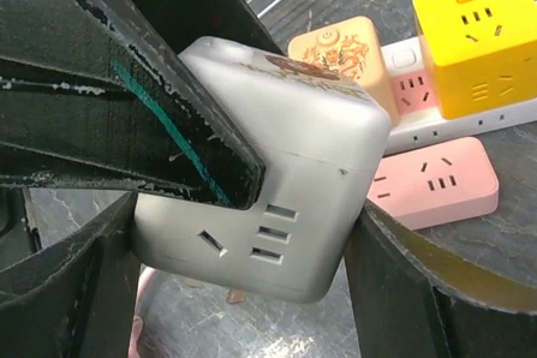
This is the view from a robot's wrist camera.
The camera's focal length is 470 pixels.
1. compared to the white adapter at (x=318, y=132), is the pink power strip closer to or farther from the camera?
farther
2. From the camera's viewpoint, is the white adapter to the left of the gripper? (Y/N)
N
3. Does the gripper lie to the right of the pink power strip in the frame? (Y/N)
N
